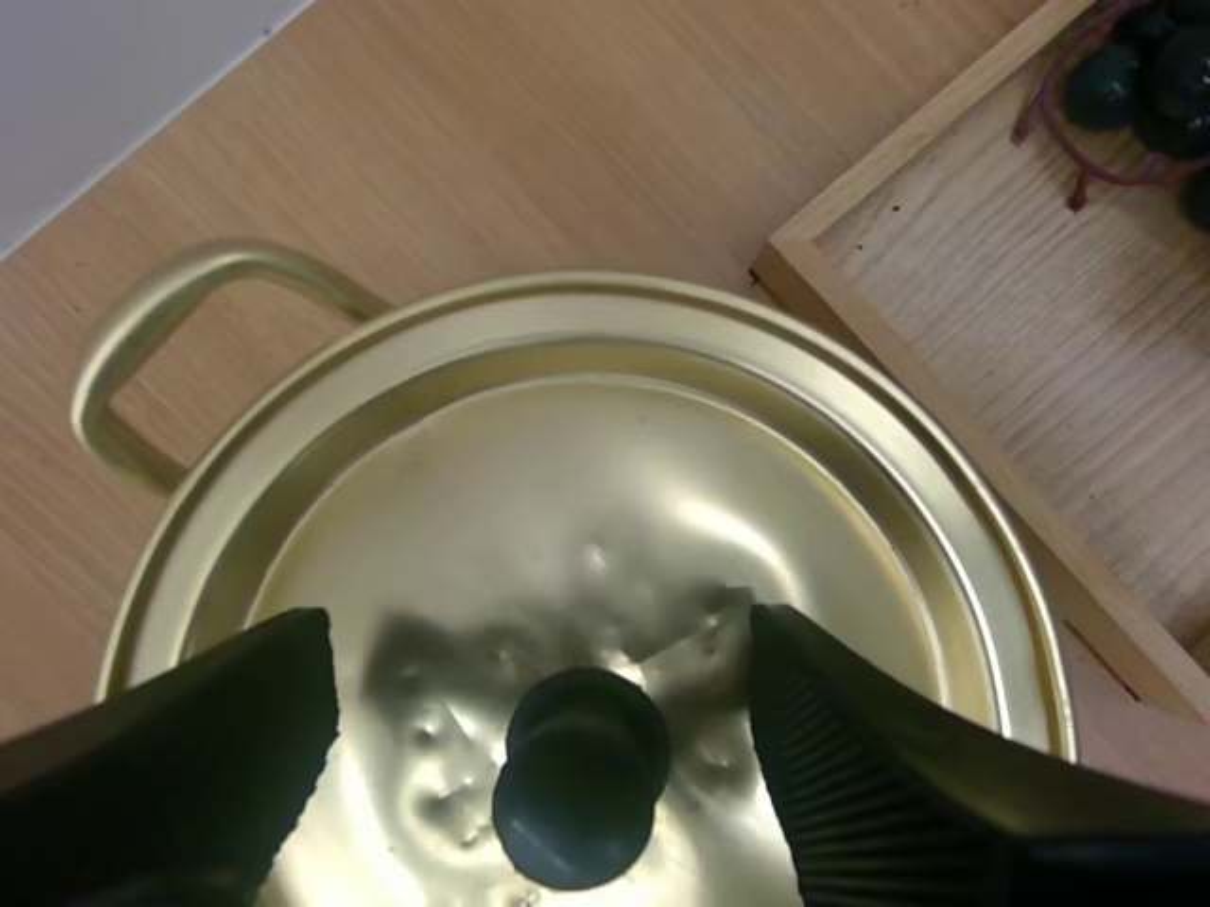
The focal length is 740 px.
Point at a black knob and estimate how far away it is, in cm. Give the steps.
Pixel: (579, 751)
Endpoints: (505, 763), (658, 798)
Size in pixels = √((658 − 505)² + (798 − 763)²) = 157 px
Actual size ≈ 2.2 cm
Distance from the camera = focal length × actual size ÷ size in pixels = 740 × 2.2 ÷ 157 = 10.4 cm
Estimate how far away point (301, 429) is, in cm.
13.3
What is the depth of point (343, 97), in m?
0.216
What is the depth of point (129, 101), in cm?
20.4
